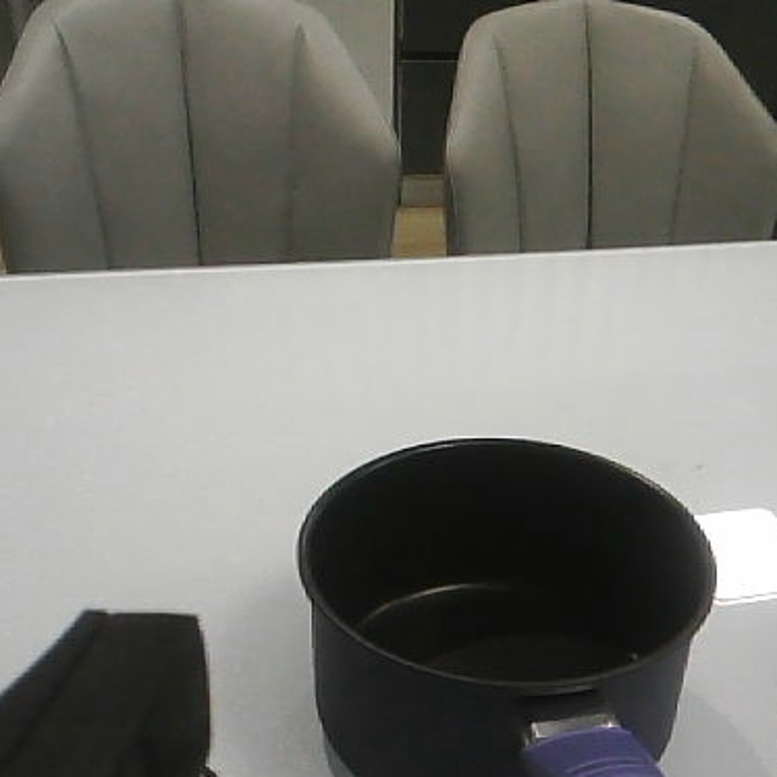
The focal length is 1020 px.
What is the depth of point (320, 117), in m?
1.257
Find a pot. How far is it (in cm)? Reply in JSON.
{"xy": [514, 591], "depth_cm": 51.4}
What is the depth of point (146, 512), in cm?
57.0
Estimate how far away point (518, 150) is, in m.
1.342
